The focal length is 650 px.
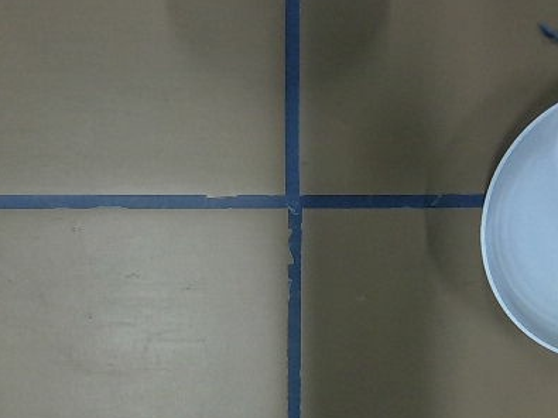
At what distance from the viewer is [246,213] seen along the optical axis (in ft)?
1.573

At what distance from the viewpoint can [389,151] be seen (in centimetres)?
47.4

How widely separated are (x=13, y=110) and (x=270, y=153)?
18.3 centimetres

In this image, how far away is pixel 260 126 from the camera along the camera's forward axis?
1.547 feet

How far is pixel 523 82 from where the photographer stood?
1.539 ft

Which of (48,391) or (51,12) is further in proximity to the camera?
(48,391)

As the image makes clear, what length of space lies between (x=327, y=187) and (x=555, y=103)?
0.174 m

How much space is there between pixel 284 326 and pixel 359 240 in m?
0.086

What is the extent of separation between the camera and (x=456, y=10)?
0.462 metres

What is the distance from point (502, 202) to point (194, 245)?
0.225 m

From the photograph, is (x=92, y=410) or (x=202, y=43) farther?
(x=92, y=410)

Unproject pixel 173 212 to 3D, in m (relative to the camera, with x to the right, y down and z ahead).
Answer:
(-0.077, 0.003, 0.479)

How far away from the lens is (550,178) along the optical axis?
475 mm

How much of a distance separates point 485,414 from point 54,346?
336 mm

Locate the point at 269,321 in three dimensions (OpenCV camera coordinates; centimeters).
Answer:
(-0.7, 8.5, 49.0)

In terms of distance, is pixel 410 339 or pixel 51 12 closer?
pixel 51 12

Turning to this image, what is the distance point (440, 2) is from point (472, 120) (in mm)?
85

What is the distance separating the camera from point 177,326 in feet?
1.609

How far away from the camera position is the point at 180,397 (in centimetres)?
49.8

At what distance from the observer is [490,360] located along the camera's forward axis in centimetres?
49.6

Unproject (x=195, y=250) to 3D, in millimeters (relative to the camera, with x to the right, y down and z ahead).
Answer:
(-61, 31, 483)
